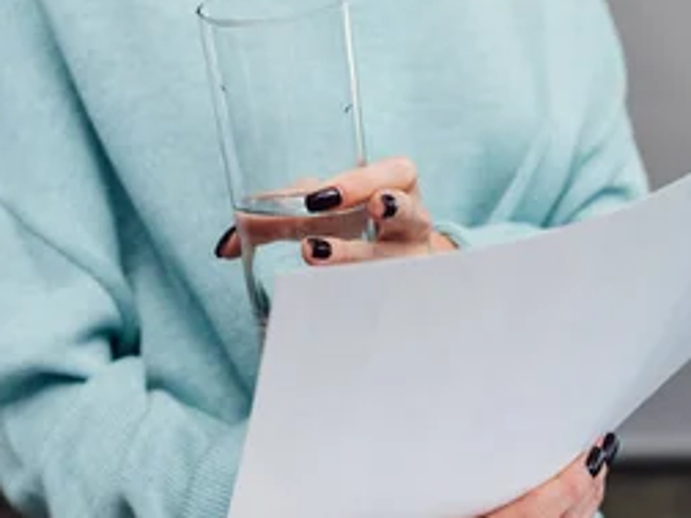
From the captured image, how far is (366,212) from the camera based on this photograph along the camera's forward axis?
0.88 m

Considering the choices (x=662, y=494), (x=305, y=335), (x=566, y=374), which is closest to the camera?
(x=305, y=335)

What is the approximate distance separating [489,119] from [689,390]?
11.1 feet

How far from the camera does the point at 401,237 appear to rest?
0.91 meters

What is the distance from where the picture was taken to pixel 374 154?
106cm

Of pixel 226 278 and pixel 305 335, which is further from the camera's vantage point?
pixel 226 278

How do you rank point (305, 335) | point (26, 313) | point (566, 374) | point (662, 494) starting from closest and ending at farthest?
point (305, 335)
point (566, 374)
point (26, 313)
point (662, 494)

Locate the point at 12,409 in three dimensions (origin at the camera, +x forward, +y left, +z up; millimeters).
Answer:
(1026, 198, -91)

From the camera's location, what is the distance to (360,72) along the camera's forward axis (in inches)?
42.3

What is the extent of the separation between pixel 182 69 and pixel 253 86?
0.18 m

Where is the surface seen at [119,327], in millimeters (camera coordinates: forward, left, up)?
(1040, 137, -42)

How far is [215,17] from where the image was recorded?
86 centimetres

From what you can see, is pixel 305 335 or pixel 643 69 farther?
pixel 643 69

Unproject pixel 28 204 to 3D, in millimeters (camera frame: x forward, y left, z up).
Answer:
(1014, 184, 31)

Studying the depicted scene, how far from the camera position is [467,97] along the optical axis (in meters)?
1.08

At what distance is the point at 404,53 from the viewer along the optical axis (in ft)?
3.57

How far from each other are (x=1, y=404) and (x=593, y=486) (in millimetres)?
361

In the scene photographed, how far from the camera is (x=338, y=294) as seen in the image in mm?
667

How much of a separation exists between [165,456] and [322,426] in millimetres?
240

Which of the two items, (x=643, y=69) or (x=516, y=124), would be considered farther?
(x=643, y=69)

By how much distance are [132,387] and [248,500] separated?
26 cm

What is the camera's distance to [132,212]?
1.07m

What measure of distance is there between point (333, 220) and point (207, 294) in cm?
18
